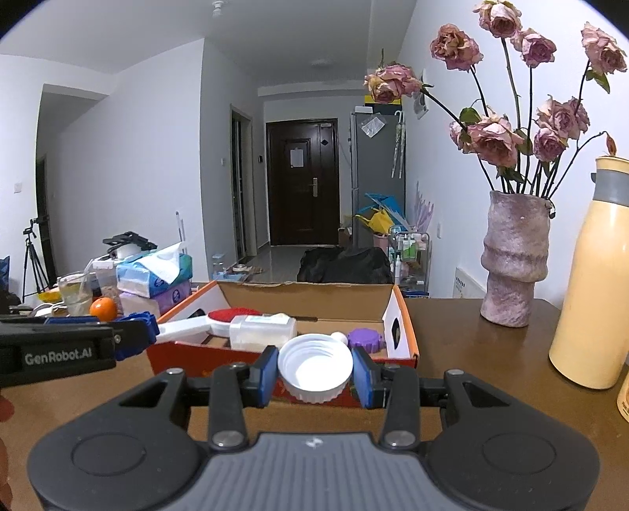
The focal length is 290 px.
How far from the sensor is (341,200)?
4615 millimetres

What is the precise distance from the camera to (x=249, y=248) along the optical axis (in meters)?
4.064

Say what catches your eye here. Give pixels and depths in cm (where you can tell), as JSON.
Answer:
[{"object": "white ribbed plastic screw cap", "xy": [315, 368], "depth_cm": 13.6}, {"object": "cream-yellow insulated bottle", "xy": [590, 275]}]

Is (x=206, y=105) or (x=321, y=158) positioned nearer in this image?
(x=206, y=105)

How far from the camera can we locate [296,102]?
409.3 cm

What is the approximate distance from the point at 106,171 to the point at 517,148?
143.64 inches

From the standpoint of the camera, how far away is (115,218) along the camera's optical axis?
8.858ft

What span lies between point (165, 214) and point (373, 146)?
2.234 m

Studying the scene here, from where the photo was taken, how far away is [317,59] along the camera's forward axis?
295.2 cm

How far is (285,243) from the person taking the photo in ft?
16.164

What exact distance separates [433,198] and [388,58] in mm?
2146

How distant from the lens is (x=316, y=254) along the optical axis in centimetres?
158.6

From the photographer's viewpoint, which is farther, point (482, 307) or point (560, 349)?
point (482, 307)

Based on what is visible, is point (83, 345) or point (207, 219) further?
point (207, 219)

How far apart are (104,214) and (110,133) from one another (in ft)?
3.167

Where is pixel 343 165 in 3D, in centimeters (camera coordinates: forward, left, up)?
(442.1, -45.1, 190.8)

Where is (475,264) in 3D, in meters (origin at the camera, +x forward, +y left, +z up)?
(1.190, -0.729, 0.088)

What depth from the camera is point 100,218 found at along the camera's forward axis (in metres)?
2.716
